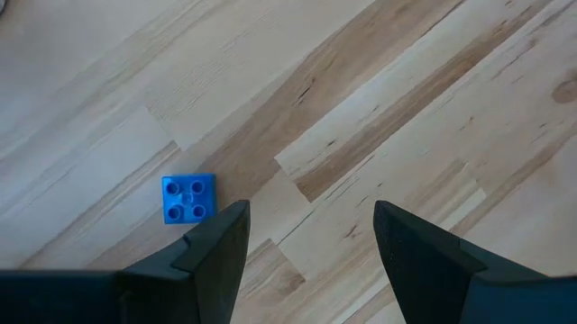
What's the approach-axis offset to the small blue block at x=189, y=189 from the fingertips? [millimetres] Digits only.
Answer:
75
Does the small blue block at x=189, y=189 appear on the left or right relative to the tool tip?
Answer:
left
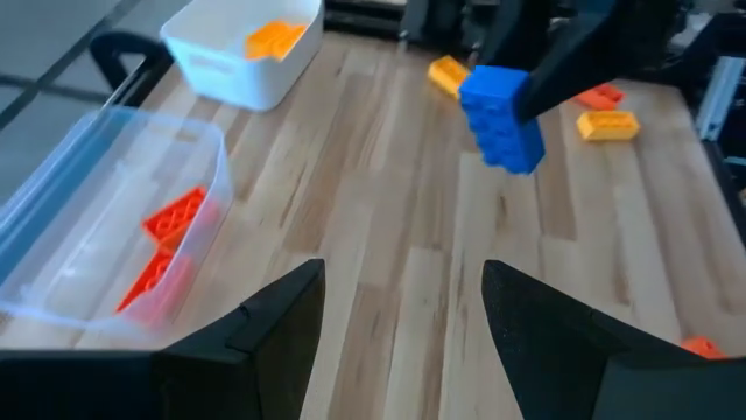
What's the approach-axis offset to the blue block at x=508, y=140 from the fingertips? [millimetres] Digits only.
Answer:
135
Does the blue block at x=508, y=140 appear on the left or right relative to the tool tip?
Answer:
right
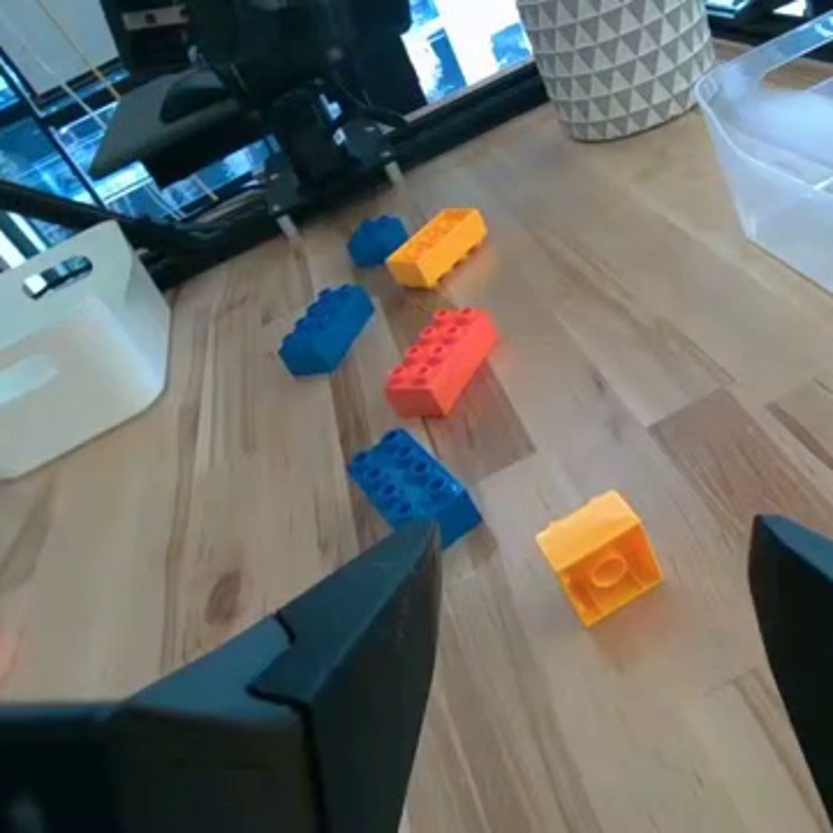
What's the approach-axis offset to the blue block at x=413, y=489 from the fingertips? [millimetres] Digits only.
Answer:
186
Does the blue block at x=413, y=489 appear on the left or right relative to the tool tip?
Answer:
left
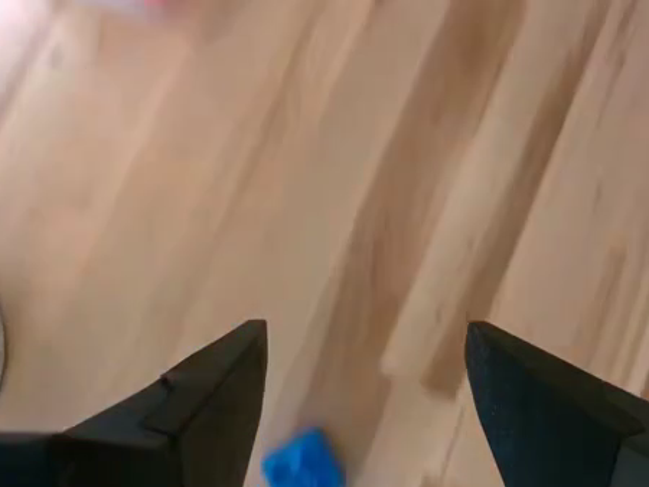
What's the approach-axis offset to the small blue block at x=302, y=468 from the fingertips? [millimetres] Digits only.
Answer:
81
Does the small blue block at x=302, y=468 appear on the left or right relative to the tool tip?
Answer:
left
